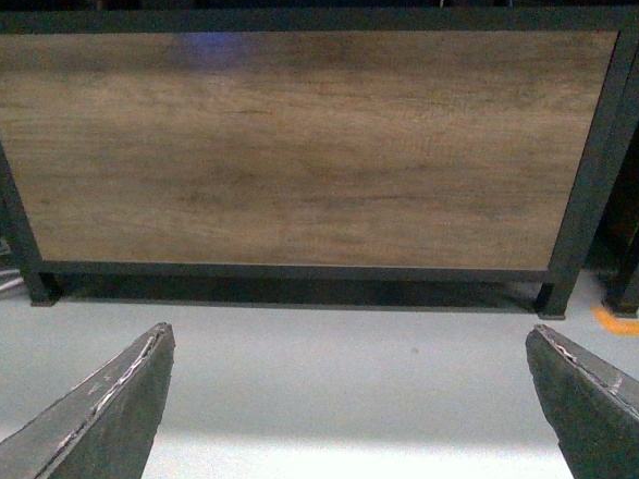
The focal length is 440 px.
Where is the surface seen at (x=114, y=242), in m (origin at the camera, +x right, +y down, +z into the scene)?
(-0.392, 0.005, 0.820)

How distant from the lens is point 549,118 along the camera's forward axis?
2.214 ft

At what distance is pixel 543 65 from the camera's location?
642 mm

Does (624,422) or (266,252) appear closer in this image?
(624,422)

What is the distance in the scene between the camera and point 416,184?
29.05 inches

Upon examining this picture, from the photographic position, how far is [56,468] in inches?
2.38

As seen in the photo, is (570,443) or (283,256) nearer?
(570,443)

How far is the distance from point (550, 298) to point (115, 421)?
93.8 cm

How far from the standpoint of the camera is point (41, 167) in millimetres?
742

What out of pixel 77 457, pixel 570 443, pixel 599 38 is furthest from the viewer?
pixel 599 38

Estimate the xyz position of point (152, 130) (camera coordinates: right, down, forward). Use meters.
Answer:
(-0.272, -0.179, 0.701)

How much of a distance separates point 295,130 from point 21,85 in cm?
43.6

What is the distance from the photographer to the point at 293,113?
0.681m

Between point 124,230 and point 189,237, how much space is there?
0.124 metres

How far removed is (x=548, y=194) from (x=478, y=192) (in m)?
0.118

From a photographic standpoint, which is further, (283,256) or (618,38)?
(283,256)

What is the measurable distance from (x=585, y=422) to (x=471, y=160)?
68.2 cm

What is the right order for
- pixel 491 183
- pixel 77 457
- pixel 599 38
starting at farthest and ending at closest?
pixel 491 183
pixel 599 38
pixel 77 457

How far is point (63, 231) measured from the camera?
812mm

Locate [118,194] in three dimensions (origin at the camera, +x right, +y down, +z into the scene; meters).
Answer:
(-0.360, -0.081, 0.766)

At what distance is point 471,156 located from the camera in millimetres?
709

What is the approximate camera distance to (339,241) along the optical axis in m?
0.799

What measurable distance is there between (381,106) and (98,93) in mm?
445
